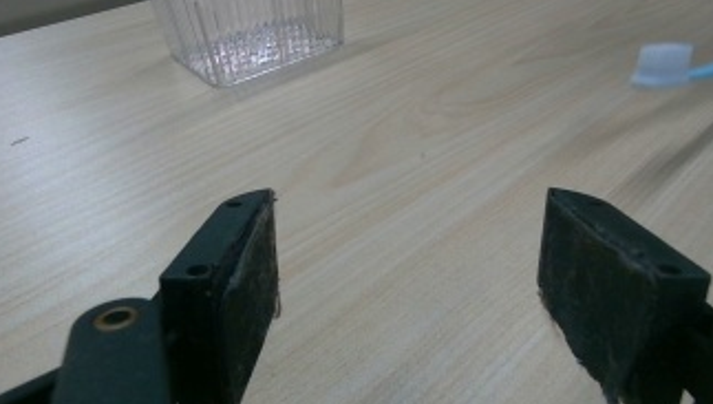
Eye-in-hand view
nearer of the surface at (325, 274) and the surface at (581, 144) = The surface at (325, 274)
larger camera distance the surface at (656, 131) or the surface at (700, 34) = The surface at (700, 34)
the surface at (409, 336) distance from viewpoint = 0.139 m
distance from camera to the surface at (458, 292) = 0.152 m
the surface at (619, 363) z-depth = 0.072 m
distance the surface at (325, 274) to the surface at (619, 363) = 0.102 m
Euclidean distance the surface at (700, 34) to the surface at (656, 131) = 0.153 m
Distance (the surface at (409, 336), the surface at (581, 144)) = 0.133 m
